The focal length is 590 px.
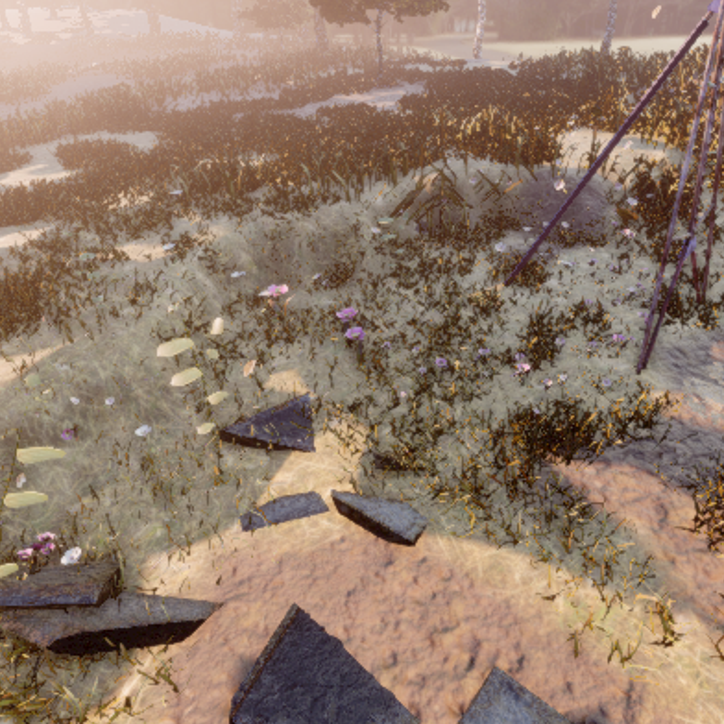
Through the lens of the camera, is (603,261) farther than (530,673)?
Yes

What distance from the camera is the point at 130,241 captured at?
13.4 m

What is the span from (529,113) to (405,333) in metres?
14.9

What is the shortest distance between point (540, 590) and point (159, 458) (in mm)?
5356

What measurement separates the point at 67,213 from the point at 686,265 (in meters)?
15.0

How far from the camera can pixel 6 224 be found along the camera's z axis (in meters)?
15.2

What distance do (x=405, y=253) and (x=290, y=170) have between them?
5154 millimetres

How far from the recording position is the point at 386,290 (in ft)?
39.8

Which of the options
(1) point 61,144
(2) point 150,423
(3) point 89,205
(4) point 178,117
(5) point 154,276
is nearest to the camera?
(2) point 150,423

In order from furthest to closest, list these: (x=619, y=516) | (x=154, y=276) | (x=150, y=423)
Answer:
(x=154, y=276) > (x=150, y=423) > (x=619, y=516)

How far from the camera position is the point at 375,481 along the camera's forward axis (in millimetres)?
7875

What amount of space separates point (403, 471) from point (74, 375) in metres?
4.75

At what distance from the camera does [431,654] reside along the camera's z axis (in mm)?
5916

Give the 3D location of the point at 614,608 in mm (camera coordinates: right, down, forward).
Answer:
(2541, 2426, 6045)

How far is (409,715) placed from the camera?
5495mm

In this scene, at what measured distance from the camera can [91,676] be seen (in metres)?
6.18

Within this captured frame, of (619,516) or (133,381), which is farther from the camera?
(133,381)

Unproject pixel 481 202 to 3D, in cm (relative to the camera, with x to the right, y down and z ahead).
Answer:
(324, -436, 1537)

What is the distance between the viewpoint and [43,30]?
3025 inches

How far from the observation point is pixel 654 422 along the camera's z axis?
8.20 m

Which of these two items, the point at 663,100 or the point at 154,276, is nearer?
the point at 154,276

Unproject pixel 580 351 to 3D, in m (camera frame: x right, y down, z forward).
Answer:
(3.62, -0.20, 9.51)

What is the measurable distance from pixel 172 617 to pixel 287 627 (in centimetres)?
113
